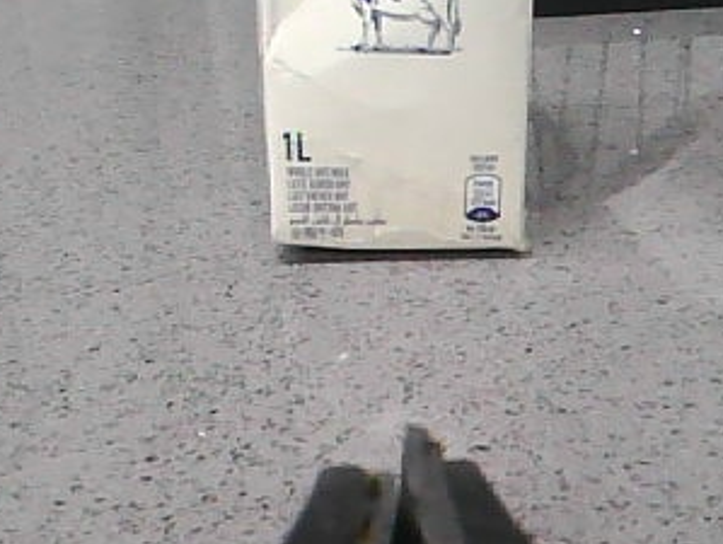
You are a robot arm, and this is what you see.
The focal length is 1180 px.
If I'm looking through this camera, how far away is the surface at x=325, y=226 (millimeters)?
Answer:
Depth: 340mm.
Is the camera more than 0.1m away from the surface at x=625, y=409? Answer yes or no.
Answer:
yes
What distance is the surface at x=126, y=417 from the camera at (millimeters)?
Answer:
Roughly 278mm from the viewpoint.
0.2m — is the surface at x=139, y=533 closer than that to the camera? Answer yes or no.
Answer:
no
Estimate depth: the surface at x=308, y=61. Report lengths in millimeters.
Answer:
Approximately 319mm.
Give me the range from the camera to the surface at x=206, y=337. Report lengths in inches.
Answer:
Estimated at 12.2in.
